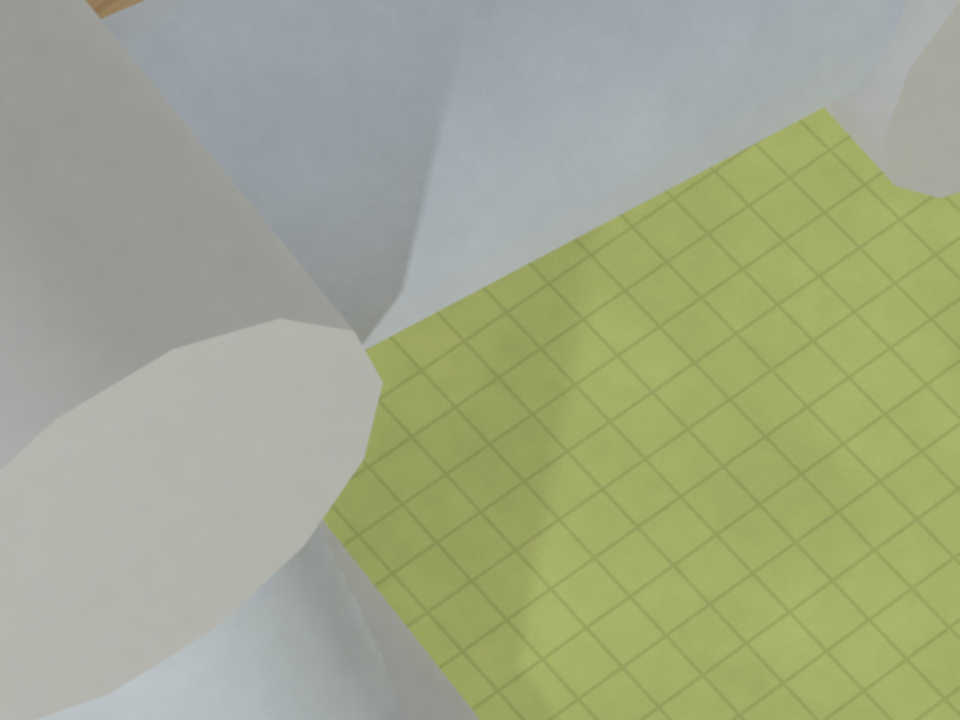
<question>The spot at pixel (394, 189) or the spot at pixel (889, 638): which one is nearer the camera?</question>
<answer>The spot at pixel (394, 189) is nearer.</answer>
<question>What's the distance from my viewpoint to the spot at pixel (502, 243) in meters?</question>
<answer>0.841 m, roughly.</answer>
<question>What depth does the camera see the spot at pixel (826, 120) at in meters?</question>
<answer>About 1.333 m from the camera.</answer>
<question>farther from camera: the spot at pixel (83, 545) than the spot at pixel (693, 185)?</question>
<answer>No</answer>
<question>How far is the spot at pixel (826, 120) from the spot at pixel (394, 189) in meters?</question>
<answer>Roughly 0.540 m in a straight line.</answer>
